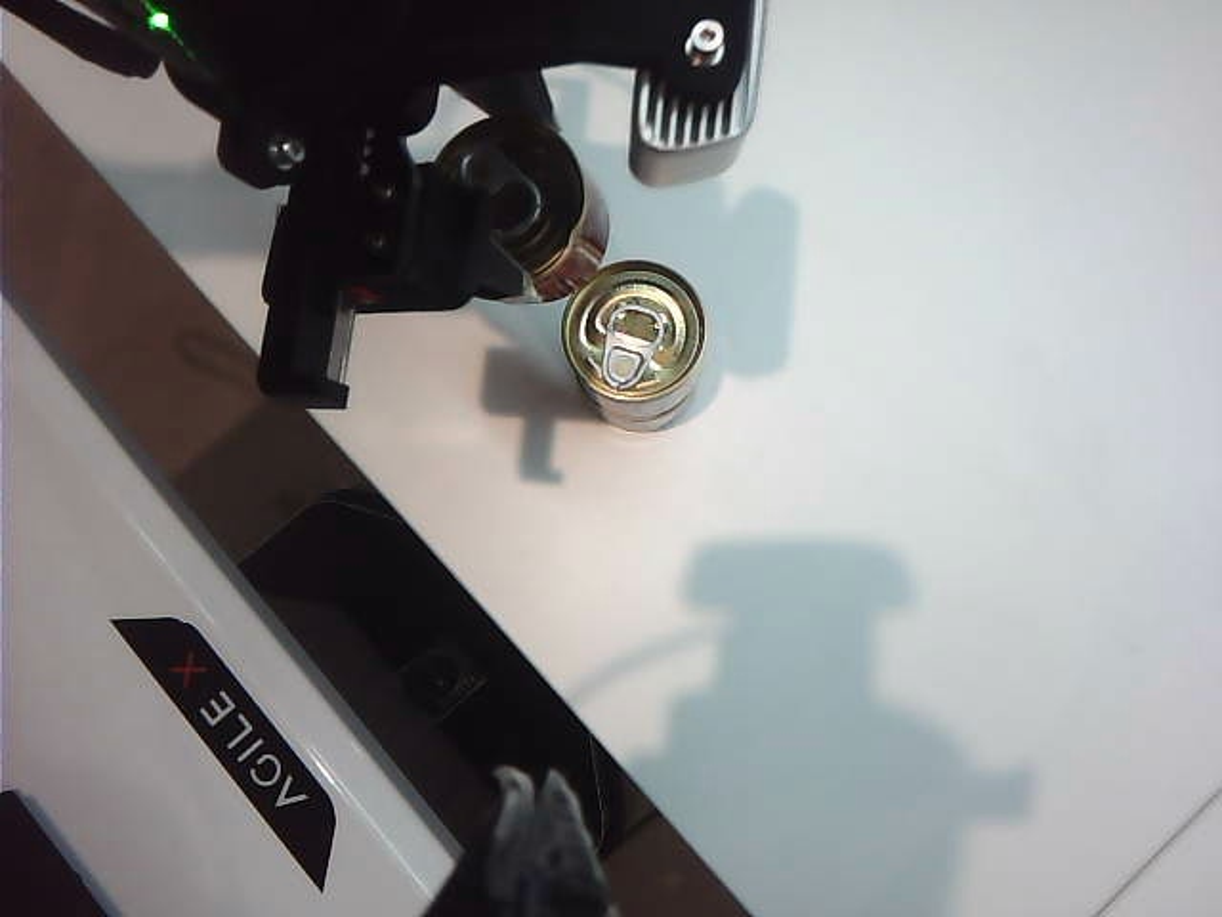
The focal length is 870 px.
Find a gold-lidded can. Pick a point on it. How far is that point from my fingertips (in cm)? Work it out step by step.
Where the fingertips would meet: pixel (540, 794), depth ≈ 9.6 cm
Gold-lidded can: pixel (634, 323), depth ≈ 32.4 cm
Forward = object depth − fingertip depth = 32.4 − 9.6 = 22.8 cm
Right of the fingertips ≈ 1.4 cm
Down from the fingertips ≈ -8.7 cm
Distance = √(forward² + right² + down²) = √(22.8² + 1.4² + (-8.7)²) = 24.4 cm
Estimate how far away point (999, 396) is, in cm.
38.4
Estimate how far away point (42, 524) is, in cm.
39.8
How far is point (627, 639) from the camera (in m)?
0.379
